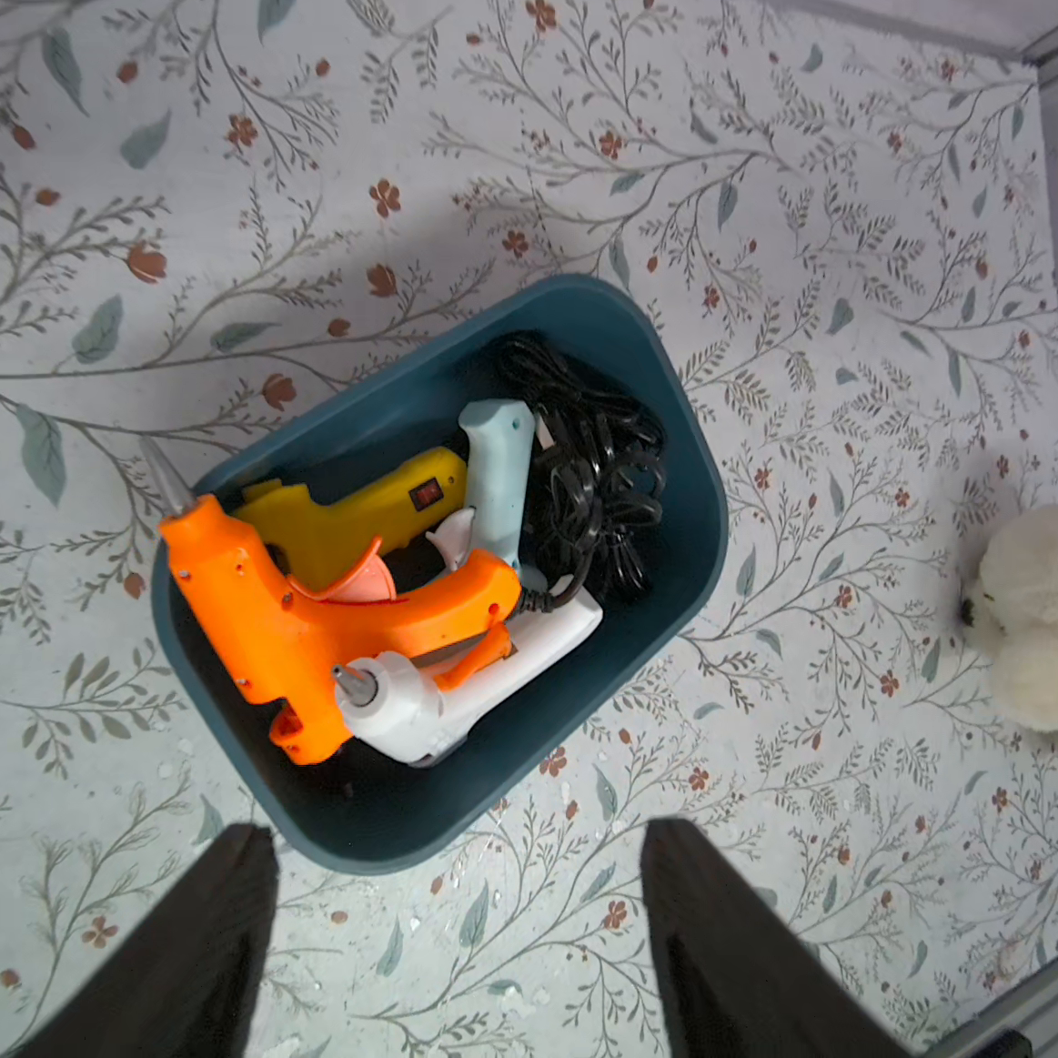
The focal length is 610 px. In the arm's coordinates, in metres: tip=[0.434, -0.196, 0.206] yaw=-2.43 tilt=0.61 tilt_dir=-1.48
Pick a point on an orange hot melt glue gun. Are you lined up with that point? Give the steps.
Orange hot melt glue gun: at (304, 617)
Spot straight below the gripper: (337, 669)
Error right in the picture ≈ -0.010 m
Error up in the picture ≈ 0.017 m
Picture right, in the arm's axes = (cos(yaw), sin(yaw)) = (cos(-2.43), sin(-2.43)) = (-0.757, -0.653)
Picture up, in the arm's axes = (-sin(yaw), cos(yaw)) = (0.653, -0.757)
Move = error right × picture right + error up × picture up = -0.010 × (-0.757, -0.653) + 0.017 × (0.653, -0.757) = (0.019, -0.006) m
Target = tip + move = (0.434, -0.196) + (0.019, -0.006) = (0.453, -0.202) m
Distance to move = √(0.019² + (-0.006)²) = 0.01992 m
Lined up (within 0.02 m)? 0.01992 < 0.02, so yes
